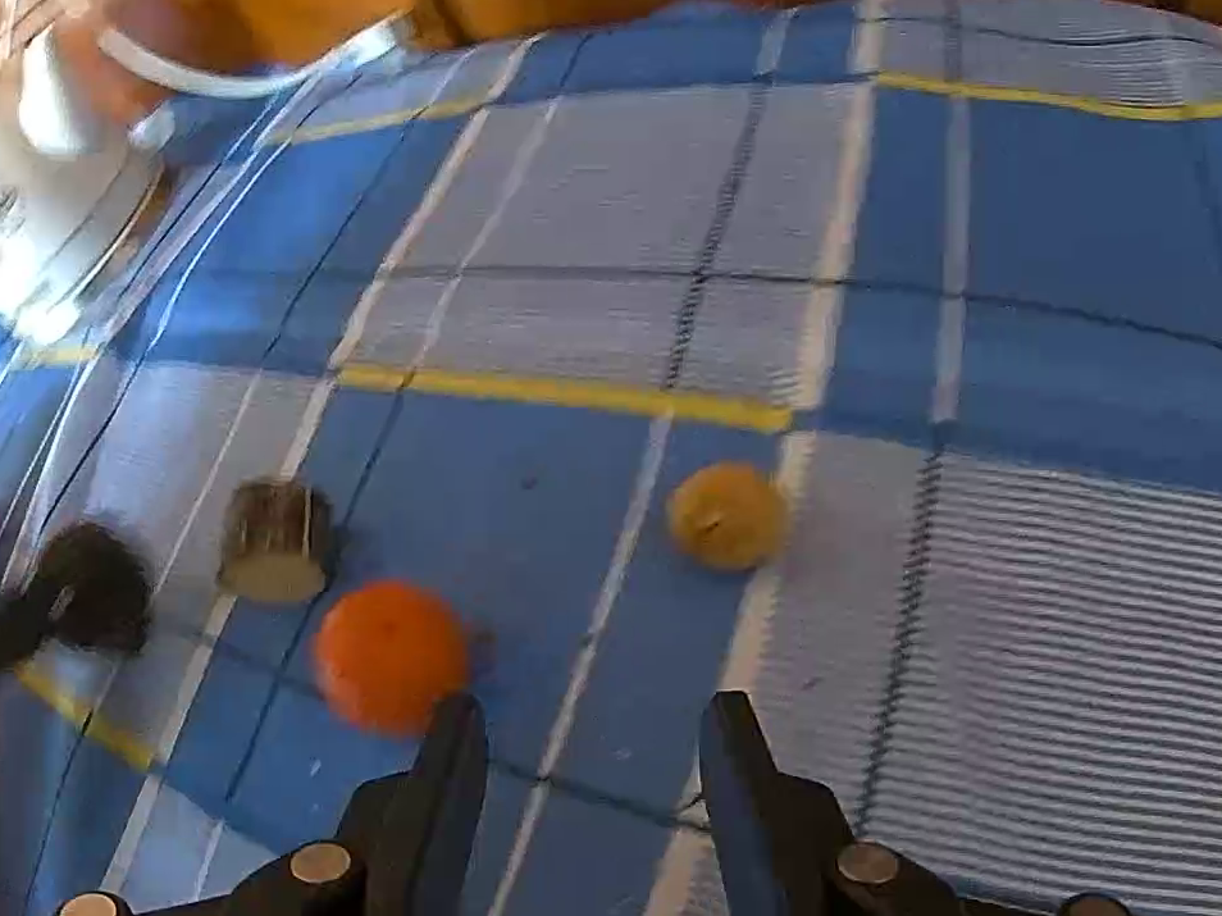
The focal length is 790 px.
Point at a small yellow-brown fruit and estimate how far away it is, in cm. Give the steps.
Location: (725, 513)
Edges: (681, 548), (775, 486)
Size in pixels = sqrt((775 - 681)^2 + (548 - 486)^2) = 113 px
Physical size: about 2.7 cm
Depth = focal length * physical size / size in pixels = 790 * 2.7 / 113 = 18.9 cm
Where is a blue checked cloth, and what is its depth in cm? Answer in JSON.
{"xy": [1181, 386], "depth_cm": 16.9}
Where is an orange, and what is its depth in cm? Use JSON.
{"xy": [391, 646], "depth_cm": 18.3}
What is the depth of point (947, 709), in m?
0.161
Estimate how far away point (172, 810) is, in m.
0.216
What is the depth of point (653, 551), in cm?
20.5
